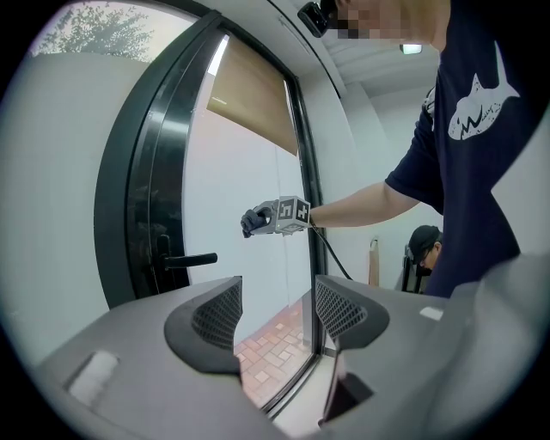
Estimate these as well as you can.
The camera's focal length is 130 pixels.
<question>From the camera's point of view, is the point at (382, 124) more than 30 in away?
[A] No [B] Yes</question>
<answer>[B]</answer>
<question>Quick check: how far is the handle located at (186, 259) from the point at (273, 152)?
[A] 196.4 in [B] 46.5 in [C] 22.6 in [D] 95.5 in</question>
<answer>[C]</answer>
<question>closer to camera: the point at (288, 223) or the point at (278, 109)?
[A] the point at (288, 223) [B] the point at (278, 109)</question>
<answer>[A]</answer>
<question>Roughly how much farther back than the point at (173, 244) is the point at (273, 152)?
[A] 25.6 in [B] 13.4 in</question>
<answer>[B]</answer>
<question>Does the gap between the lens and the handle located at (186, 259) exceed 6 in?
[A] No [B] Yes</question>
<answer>[B]</answer>
